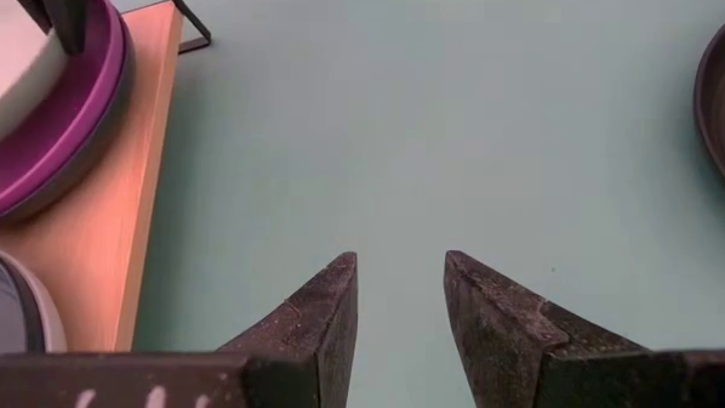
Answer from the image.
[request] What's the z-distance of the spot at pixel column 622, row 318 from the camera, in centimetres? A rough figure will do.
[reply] 19 cm.
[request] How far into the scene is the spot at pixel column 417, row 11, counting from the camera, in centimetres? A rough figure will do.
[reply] About 30 cm.
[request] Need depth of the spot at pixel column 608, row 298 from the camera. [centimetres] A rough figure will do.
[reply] The camera is 19 cm from the spot at pixel column 608, row 298.
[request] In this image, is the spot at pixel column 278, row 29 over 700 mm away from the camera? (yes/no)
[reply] No
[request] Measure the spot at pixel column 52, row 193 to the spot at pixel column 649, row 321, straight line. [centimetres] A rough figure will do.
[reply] I'd say 33 cm.
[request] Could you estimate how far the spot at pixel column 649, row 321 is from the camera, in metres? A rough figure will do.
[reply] I'd say 0.19 m.
